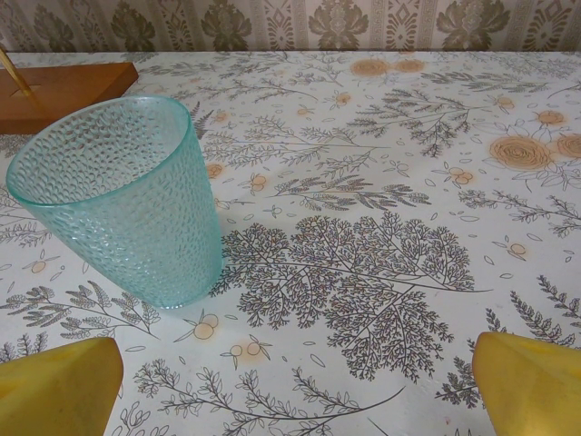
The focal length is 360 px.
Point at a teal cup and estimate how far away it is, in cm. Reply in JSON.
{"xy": [127, 195], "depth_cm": 12.7}
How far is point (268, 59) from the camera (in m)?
0.417
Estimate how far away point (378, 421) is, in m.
0.154
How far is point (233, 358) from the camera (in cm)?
18.0
